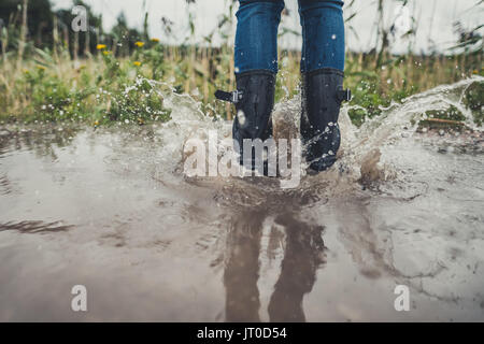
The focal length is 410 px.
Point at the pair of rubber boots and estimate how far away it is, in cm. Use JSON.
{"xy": [311, 116], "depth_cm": 128.1}
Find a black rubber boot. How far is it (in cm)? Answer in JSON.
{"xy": [322, 116], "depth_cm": 125.6}
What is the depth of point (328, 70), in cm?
125.2
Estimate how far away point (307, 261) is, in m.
0.840
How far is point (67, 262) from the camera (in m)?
0.823
